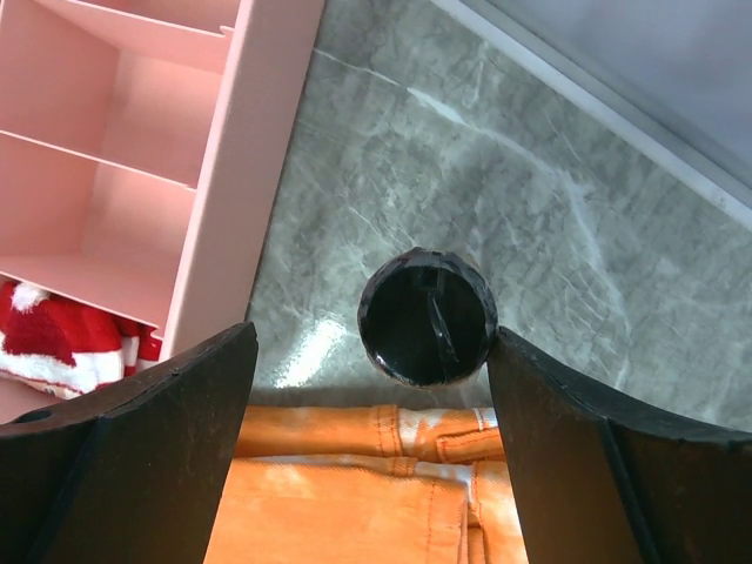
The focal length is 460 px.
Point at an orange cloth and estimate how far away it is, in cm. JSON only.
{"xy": [390, 484], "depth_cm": 20.5}
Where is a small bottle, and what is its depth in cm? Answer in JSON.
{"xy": [427, 311], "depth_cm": 13.5}
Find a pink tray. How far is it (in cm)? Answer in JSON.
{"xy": [147, 111], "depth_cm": 25.4}
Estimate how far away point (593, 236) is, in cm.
22.6
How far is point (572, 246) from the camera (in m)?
0.228
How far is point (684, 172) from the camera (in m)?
0.217
